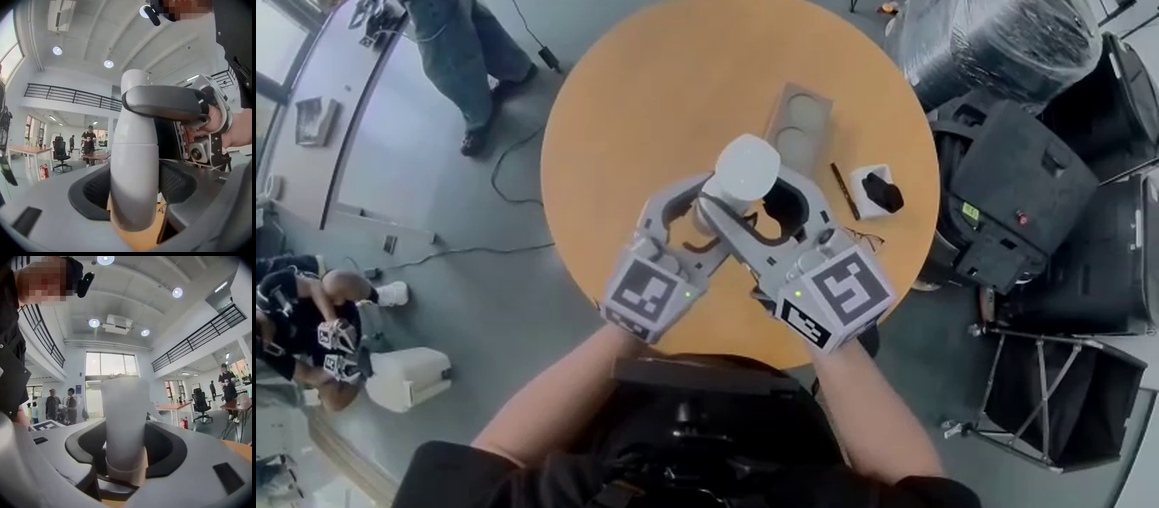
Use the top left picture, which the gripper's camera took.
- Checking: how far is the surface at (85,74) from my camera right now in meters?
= 5.36
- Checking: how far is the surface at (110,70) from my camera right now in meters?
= 6.40
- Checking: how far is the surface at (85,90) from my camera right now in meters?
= 5.40
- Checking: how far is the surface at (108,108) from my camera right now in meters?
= 6.49
